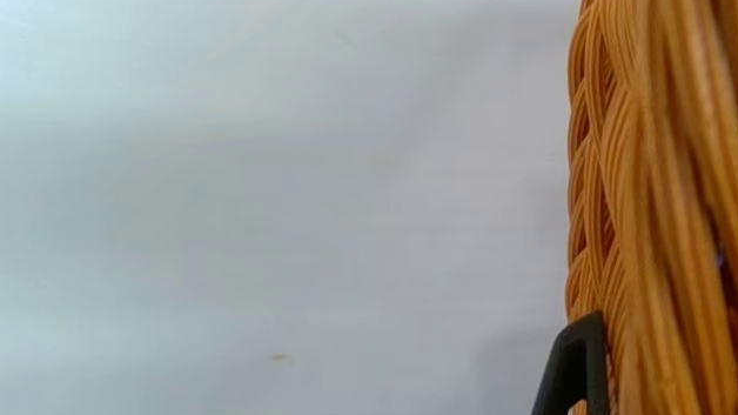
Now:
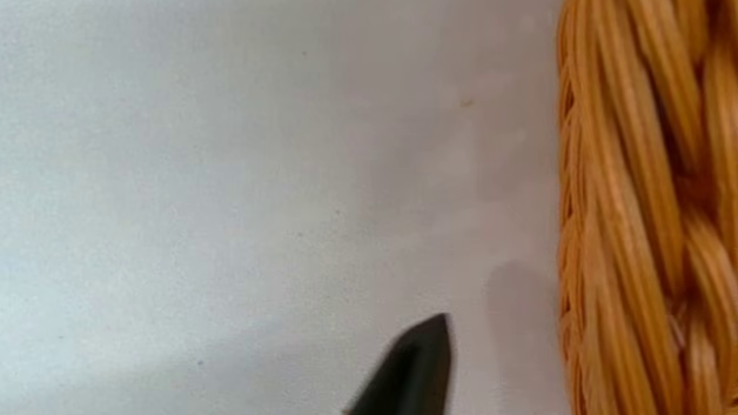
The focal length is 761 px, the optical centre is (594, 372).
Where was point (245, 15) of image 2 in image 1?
[244, 89]
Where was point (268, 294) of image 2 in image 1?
[231, 262]
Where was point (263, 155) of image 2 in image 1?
[242, 172]
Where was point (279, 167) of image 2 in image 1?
[250, 181]
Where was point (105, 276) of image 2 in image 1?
[130, 235]
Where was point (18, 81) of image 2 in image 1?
[106, 110]
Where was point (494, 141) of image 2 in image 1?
[385, 182]
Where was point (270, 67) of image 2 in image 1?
[254, 120]
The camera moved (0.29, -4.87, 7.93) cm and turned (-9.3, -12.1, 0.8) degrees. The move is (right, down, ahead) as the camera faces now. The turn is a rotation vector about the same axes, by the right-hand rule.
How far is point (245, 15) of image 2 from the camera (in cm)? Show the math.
Same point in image 1: (244, 89)
Lens distortion: small
Without the rotation = (244, 89) rotated by (9.3, 12.1, -0.8) degrees = (401, -31)
Shift in x = 401 - 245 = 156 px
Pixels from centre = 401 - 594 = -193 px
Depth = (focal length × move right - pixels from centre × move ahead) / shift = (761 × 0.29 - (-193) × 7.93) / 156 = (220.69 - (-1530.49)) / 156 = 1751.18 / 156 = 11.2 cm
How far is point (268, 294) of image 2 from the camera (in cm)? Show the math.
Same point in image 1: (231, 262)
Lens distortion: small
Without the rotation = (231, 262) rotated by (9.3, 12.1, -0.8) degrees = (402, 148)
Shift in y = 148 - 294 = -146 px
Pixels from centre = 148 - 372 = -224 px
Depth = (focal length × move down - pixels from centre × move ahead) / shift = (761 × (-4.87) - (-224) × 7.93) / (-146) = (-3706.07 - (-1776.32)) / (-146) = -1929.75 / (-146) = 13.2 cm
